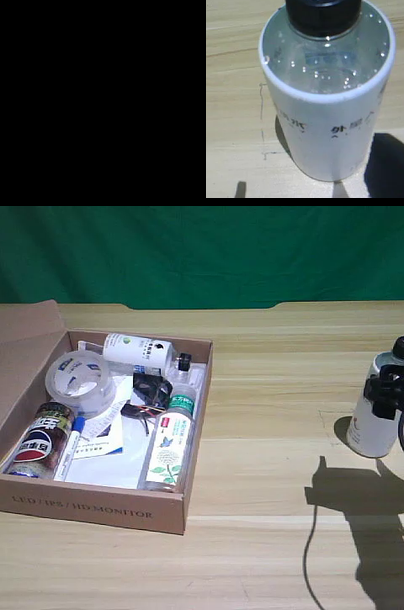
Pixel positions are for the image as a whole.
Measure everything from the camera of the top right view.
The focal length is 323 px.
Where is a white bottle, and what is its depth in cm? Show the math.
Pixel: (327, 102)
Edges: (258, 48), (385, 83)
Size in pixels = sqrt((385 - 258)^2 + (83 - 48)^2) = 132 px
Real size ≈ 6.1 cm
Depth = focal length * real size / size in pixels = 323 * 6.1 / 132 = 14.9 cm
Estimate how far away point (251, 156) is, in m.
0.29
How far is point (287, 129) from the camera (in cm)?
19.4
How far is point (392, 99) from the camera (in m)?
0.30
